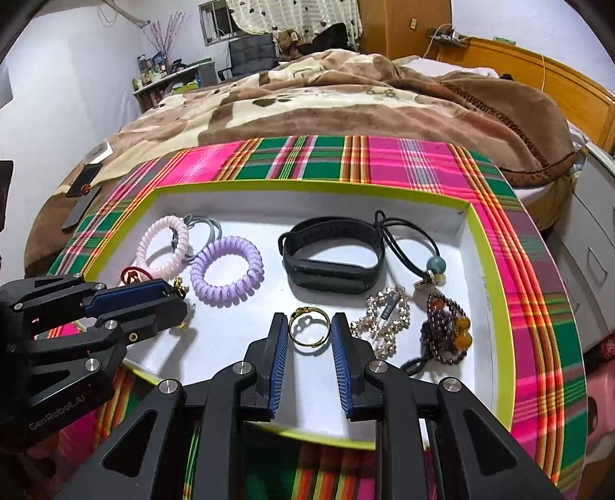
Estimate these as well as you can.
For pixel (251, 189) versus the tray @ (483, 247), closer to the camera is the tray @ (483, 247).
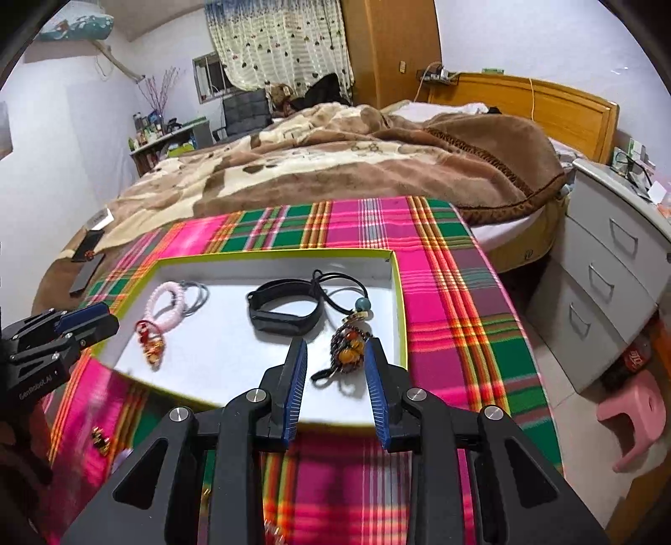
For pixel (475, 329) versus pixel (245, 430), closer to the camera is pixel (245, 430).
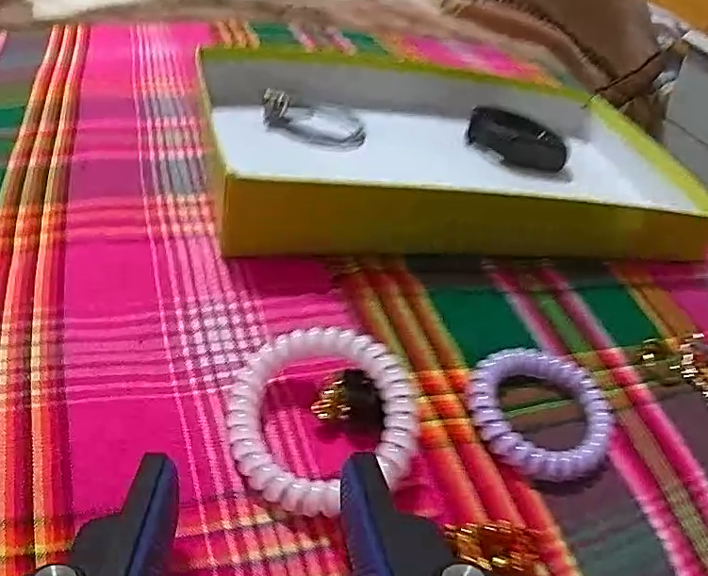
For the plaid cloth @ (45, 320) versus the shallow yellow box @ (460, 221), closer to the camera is the plaid cloth.
